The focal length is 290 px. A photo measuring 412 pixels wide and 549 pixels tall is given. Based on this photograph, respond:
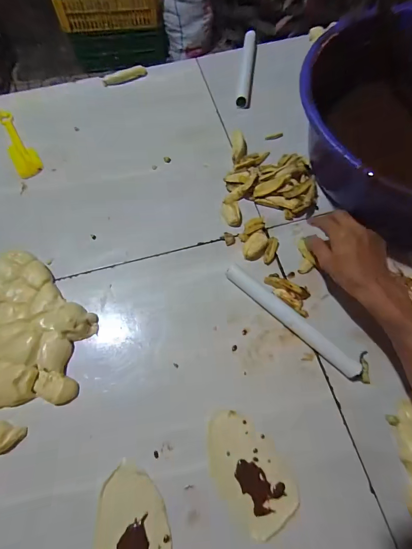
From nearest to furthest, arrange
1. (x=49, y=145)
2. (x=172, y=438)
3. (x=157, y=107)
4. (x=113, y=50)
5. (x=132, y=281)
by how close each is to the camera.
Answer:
(x=172, y=438)
(x=132, y=281)
(x=49, y=145)
(x=157, y=107)
(x=113, y=50)

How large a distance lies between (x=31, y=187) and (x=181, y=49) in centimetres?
203.8

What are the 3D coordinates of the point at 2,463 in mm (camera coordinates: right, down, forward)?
(-263, 244, 371)

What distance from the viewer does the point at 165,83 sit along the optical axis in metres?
0.702

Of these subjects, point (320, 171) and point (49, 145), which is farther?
point (49, 145)

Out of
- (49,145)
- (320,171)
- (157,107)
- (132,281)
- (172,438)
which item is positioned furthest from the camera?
(157,107)

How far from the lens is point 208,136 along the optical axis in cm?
76.2

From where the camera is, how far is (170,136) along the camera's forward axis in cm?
74.3

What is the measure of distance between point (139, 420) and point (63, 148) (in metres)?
0.548

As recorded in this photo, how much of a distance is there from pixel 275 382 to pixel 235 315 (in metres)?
0.114

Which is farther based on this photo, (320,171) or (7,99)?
(7,99)

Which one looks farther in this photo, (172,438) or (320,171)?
(320,171)

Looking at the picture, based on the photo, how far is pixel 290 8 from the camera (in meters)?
1.881

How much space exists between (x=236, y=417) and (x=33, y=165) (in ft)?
1.968

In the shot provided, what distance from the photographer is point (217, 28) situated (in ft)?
6.693

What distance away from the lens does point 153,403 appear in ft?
1.312

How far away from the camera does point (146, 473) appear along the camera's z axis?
36.5 centimetres

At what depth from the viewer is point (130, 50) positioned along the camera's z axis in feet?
6.791

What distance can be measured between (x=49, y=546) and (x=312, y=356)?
416 mm

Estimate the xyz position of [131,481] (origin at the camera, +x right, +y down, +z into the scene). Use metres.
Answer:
(-0.094, 0.261, 0.362)

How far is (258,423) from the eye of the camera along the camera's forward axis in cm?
38.8

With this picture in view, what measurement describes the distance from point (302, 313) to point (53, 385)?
37.1cm

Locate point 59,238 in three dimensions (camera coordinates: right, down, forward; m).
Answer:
(-0.292, -0.072, 0.570)
